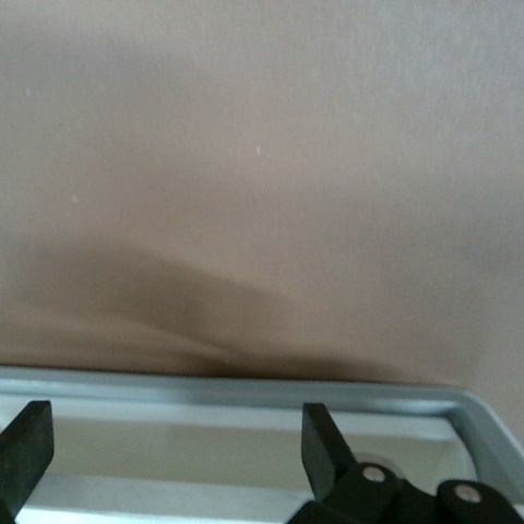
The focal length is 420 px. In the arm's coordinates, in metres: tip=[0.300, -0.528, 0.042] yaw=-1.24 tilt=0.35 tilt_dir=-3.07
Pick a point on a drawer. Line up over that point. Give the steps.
Drawer: pixel (201, 386)
Where the gripper would land: (177, 426)
Offset right in the picture ≈ 0.005 m
Offset up in the picture ≈ -0.016 m (measured in the arm's xy plane; from this camera angle, the point appears above the landing spot)
Picture right, in the arm's axes = (cos(yaw), sin(yaw)) = (cos(-1.24), sin(-1.24)) = (0.325, -0.946)
Picture up, in the arm's axes = (-sin(yaw), cos(yaw)) = (0.946, 0.325)
Move = offset right × picture right + offset up × picture up = 0.005 × (0.325, -0.946) + (-0.016) × (0.946, 0.325) = (-0.014, -0.010) m
Target = tip + move = (0.300, -0.528) + (-0.014, -0.010) = (0.286, -0.538) m
Distance to move = √((-0.014)² + (-0.010)²) = 0.017 m
Lined up before moving (within 0.02 m)? 0.017 < 0.02, so yes
